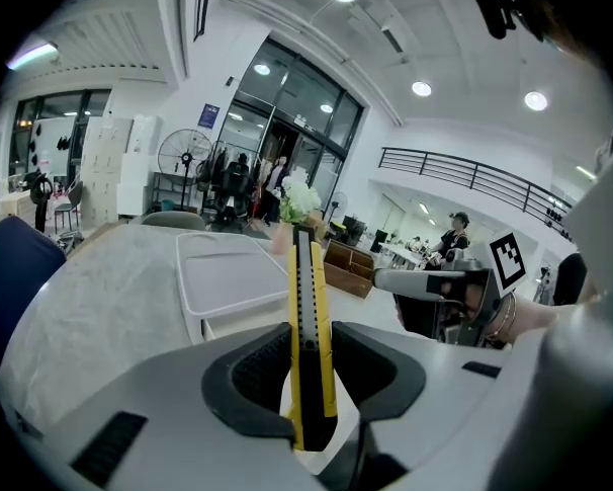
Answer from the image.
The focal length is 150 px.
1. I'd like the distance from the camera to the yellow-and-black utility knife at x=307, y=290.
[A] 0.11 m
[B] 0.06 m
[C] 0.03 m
[A]
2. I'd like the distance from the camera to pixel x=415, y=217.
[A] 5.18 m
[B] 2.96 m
[A]
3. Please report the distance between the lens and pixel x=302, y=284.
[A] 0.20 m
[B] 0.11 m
[B]
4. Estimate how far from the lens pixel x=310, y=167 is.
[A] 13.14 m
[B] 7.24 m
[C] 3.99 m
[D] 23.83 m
[C]
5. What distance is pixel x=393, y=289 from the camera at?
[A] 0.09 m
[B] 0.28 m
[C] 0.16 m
[C]
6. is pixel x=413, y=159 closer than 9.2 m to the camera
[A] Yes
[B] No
[A]
